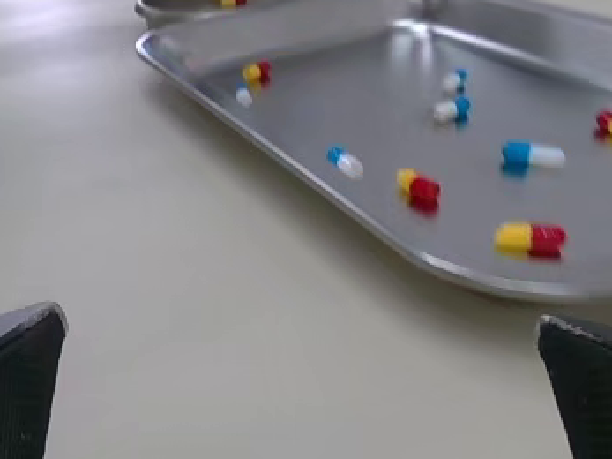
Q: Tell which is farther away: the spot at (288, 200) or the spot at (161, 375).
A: The spot at (288, 200).
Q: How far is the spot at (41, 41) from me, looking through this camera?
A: 19.2 in.
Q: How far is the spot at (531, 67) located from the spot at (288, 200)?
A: 7.8 in.
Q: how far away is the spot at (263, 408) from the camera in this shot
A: 6.6 in.
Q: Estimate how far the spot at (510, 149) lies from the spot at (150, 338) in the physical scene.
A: 6.5 in.
